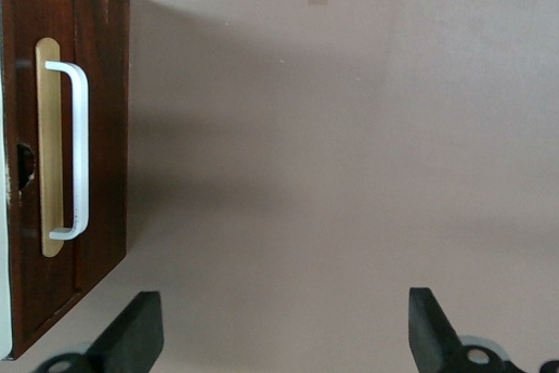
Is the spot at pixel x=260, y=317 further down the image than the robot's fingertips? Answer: yes
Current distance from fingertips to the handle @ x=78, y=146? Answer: roughly 314 millimeters
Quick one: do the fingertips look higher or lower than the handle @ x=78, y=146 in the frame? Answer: lower
